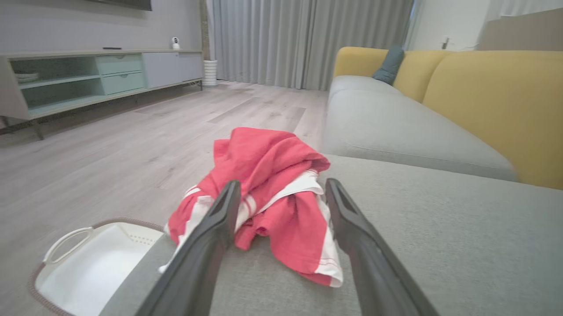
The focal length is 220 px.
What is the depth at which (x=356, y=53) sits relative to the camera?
2.543 m

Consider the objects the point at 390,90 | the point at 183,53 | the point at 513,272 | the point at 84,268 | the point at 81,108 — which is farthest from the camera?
the point at 183,53

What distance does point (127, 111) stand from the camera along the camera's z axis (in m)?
1.928

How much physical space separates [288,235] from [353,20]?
12.617 feet

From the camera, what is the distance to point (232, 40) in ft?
11.937

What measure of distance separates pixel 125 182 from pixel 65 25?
1649mm

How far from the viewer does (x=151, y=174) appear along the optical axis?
3.463 ft

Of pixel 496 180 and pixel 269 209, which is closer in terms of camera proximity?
pixel 269 209

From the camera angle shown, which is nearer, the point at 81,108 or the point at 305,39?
the point at 81,108

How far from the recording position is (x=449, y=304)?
0.671 feet

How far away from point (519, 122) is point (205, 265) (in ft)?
3.414

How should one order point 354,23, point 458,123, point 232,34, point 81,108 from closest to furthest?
point 458,123, point 81,108, point 354,23, point 232,34

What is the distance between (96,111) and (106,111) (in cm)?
9.7

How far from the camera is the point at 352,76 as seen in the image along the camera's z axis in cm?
244.0

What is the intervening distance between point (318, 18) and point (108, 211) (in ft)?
12.050

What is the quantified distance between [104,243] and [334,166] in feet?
2.044

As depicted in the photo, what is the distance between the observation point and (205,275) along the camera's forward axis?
6.4 cm

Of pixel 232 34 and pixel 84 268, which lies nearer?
pixel 84 268

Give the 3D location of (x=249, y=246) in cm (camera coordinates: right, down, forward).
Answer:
(-3.8, 9.4, 25.5)

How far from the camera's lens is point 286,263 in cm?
23.4

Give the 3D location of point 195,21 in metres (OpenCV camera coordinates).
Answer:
(-1.242, -2.111, 3.036)

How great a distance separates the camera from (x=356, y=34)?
3.228 meters

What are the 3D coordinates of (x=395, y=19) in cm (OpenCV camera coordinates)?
(165.3, -215.5, 303.0)
